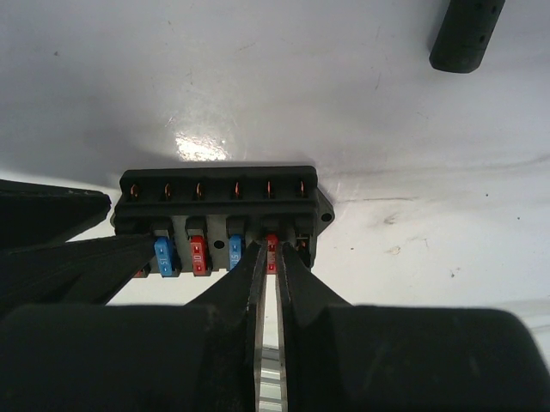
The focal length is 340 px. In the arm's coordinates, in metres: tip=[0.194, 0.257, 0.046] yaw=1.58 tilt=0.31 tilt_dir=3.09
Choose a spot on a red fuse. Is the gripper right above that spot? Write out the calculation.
Red fuse: pixel (199, 251)
Going straight down, the gripper lands at: (265, 206)
Gap right in the image ≈ -0.028 m
Gap up in the image ≈ 0.000 m
Image right, in the arm's axes = (cos(yaw), sin(yaw)) = (cos(1.58), sin(1.58)) = (-0.009, 1.000)
Image up, in the arm's axes = (-sin(yaw), cos(yaw)) = (-1.000, -0.009)
Move = gap right × image right + gap up × image up = -0.028 × (-0.009, 1.000) + 0.000 × (-1.000, -0.009) = (0.000, -0.028) m
Target = tip + move = (0.194, 0.257) + (0.000, -0.028) = (0.194, 0.229) m
Distance to move = √(0.000² + (-0.028)²) = 0.028 m
Lined up (within 0.02 m)? 0.028 ≥ 0.02, so no
